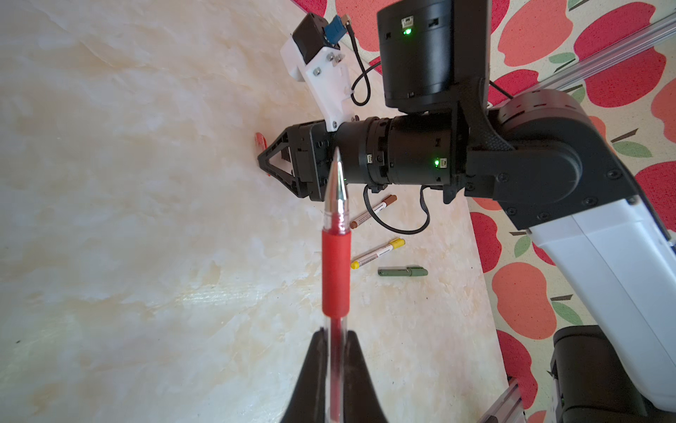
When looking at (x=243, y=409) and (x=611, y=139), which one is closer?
(x=243, y=409)

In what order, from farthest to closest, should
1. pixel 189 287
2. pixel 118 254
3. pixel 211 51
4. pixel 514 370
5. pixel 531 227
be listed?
pixel 514 370
pixel 211 51
pixel 189 287
pixel 118 254
pixel 531 227

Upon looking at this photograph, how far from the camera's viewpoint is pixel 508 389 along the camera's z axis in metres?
0.604

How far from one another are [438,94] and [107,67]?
0.283 m

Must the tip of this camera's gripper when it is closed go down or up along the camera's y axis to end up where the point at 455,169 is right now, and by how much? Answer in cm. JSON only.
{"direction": "up", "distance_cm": 7.7}

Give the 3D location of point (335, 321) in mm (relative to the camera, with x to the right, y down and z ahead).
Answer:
(1, 39, 86)

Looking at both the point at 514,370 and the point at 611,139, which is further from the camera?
the point at 514,370

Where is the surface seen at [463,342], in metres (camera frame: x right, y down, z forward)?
(0.282, 0.274, 0.510)

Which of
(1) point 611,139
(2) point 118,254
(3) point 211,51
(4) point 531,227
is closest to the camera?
(4) point 531,227

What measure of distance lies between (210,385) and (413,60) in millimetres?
286

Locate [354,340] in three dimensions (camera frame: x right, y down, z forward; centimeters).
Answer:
(0.8, 4.5, 8.4)

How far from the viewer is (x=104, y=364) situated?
0.167 m

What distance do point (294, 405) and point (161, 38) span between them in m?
0.335

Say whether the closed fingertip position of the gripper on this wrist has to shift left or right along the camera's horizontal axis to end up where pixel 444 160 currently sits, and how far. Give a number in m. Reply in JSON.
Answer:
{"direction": "right", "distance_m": 0.083}

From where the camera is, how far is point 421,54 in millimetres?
150

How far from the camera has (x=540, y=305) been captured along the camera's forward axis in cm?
64.0

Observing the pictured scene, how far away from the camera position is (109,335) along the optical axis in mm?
173

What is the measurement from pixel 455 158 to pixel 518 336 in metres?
0.749

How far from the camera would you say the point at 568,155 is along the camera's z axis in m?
0.130

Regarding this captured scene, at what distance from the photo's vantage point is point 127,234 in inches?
7.62

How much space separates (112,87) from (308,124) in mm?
177

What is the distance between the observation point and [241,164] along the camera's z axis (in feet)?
0.902

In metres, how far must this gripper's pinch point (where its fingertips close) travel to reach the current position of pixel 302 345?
0.202

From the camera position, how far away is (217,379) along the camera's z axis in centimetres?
20.8

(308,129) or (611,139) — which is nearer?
(308,129)

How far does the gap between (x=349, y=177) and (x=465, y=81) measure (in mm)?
111

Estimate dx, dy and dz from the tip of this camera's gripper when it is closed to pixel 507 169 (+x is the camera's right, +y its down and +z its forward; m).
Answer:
(0.106, -0.072, 0.049)
